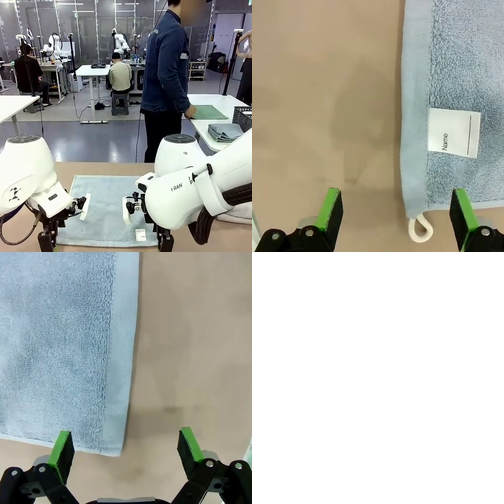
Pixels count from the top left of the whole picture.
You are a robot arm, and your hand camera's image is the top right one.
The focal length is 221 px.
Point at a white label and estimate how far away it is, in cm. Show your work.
Pixel: (454, 132)
Opposite edges: (427, 131), (478, 135)
Size in pixels = √((478 − 427)² + (135 − 131)²) = 51 px
True size ≈ 3.5 cm
Distance = focal length × true size ÷ size in pixels = 221 × 3.5 ÷ 51 = 15.2 cm
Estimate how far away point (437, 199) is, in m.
0.16
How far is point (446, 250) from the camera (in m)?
0.18
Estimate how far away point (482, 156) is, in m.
0.15
